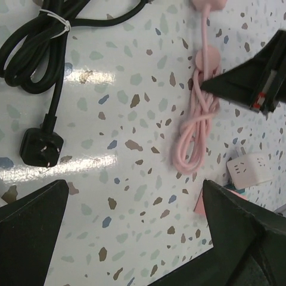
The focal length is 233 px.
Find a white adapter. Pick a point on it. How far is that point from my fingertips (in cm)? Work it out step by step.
Where the fingertips would meet: at (133, 183), depth ≈ 14.8 cm
White adapter: at (250, 168), depth ≈ 41.9 cm
Ahead = object depth - fingertip depth = 41.9 - 14.8 = 27.1 cm
Right of the fingertips ≈ 19.6 cm
Down from the fingertips ≈ 1.9 cm
Total distance = sqrt(ahead^2 + right^2 + down^2) = sqrt(27.1^2 + 19.6^2 + 1.9^2) = 33.5 cm
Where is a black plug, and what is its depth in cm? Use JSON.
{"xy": [40, 146], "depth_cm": 22.0}
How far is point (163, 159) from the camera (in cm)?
35.5
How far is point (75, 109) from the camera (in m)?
0.260
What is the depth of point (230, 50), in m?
0.419
